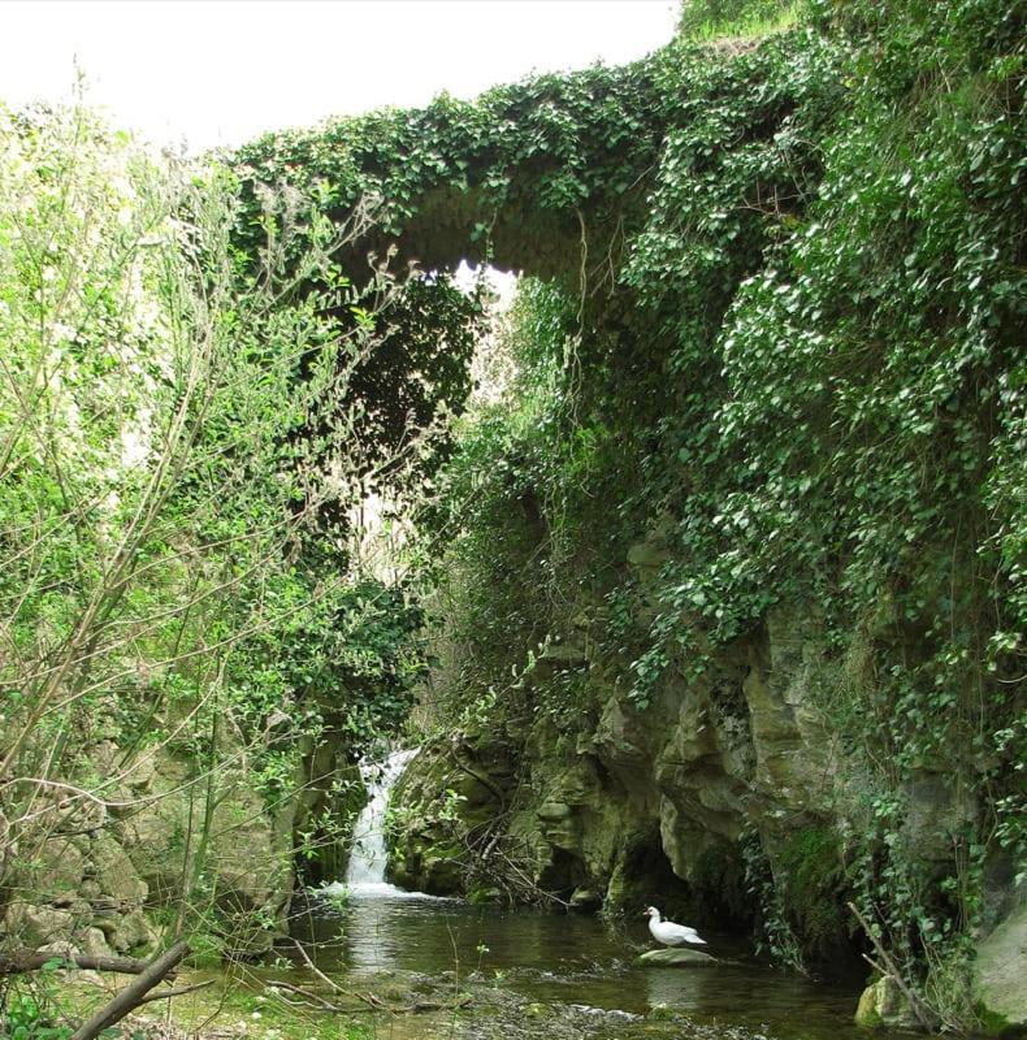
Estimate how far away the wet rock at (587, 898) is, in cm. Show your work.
Opposite edges: (569, 900), (602, 900)
Real size ≈ 39.9 cm
Size in the image = 602 - 569 = 33 px
Focal length ≈ 1030 px
Depth = focal length * real size / size in the image = 1030 * 39.9 / 33 = 1245.4 cm
